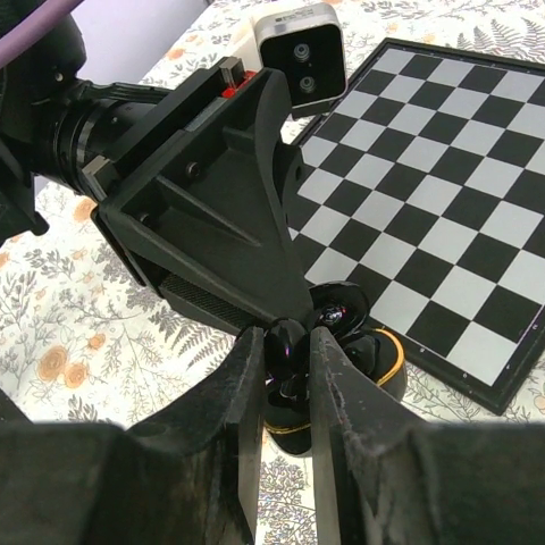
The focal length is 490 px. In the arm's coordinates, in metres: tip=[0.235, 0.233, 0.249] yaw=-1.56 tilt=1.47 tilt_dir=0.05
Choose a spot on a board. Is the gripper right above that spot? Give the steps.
Board: pixel (484, 156)
Spot straight below the gripper: (413, 482)
Error right in the image ~ 0.102 m
Error up in the image ~ 0.262 m
Image right, in the arm's axes = (cos(yaw), sin(yaw)) = (cos(-1.56), sin(-1.56)) = (0.011, -1.000)
Image up, in the arm's axes = (-sin(yaw), cos(yaw)) = (1.000, 0.011)
Move = error right * image right + error up * image up = 0.102 * (0.011, -1.000) + 0.262 * (1.000, 0.011) = (0.263, -0.099) m
New position = tip + move = (0.235, 0.233) + (0.263, -0.099) = (0.498, 0.134) m
Length of the move = sqrt(0.263**2 + (-0.099)**2) = 0.281 m
Lined up (within 0.02 m)? 0.281 >= 0.02, so no
